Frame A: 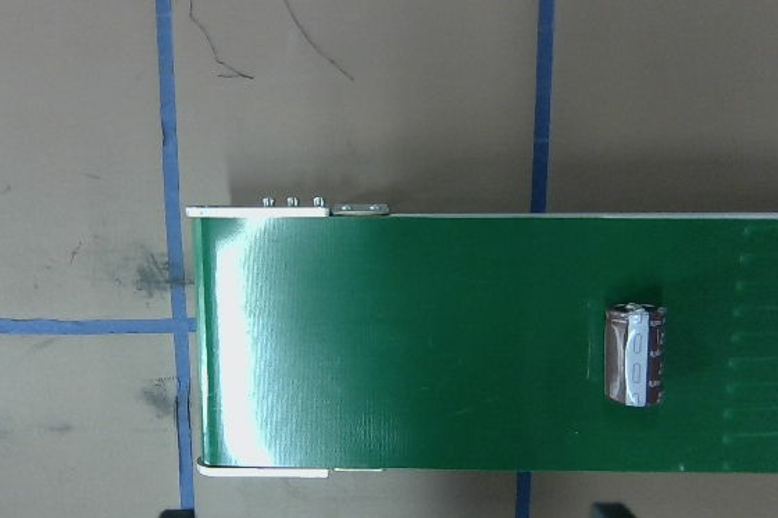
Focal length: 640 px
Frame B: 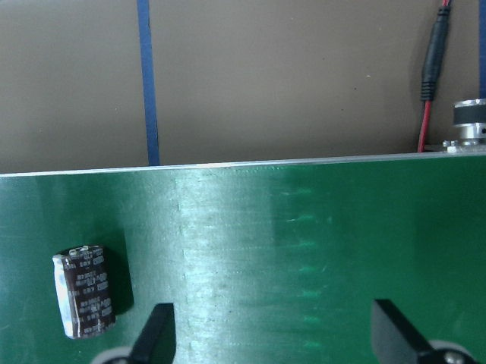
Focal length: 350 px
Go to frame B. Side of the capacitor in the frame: left.
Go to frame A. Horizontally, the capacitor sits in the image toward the right.
